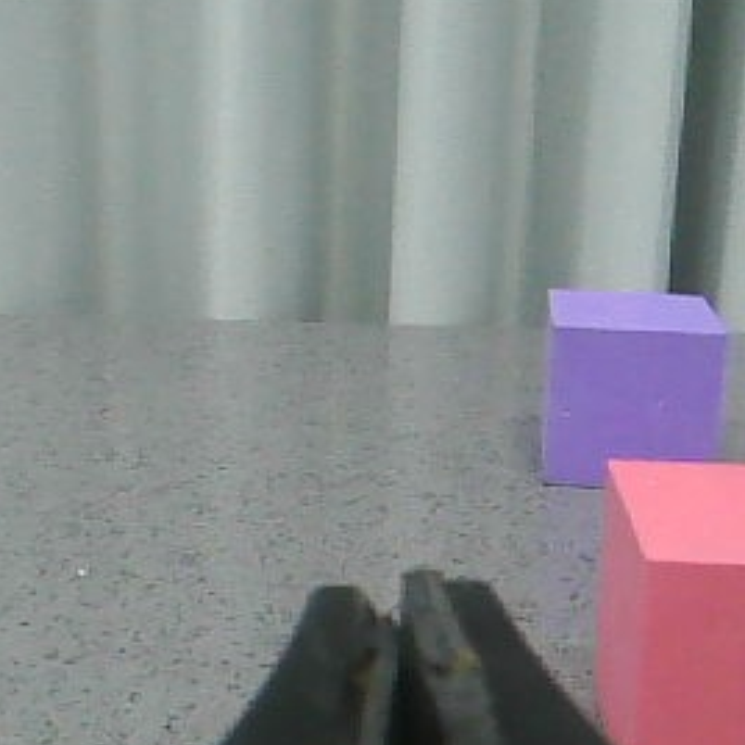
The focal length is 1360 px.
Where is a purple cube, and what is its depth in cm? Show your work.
Position in the image: (635, 357)
Opposite edges: (549, 385), (721, 394)
Apparent size = √((721 − 549)² + (394 − 385)²) = 172 px
Physical size ≈ 6.0 cm
Depth = focal length × physical size ÷ apparent size = 1360 × 6.0 ÷ 172 = 47.4 cm
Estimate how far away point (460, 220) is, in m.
0.712
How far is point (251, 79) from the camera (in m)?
0.681
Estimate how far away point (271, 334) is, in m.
0.694
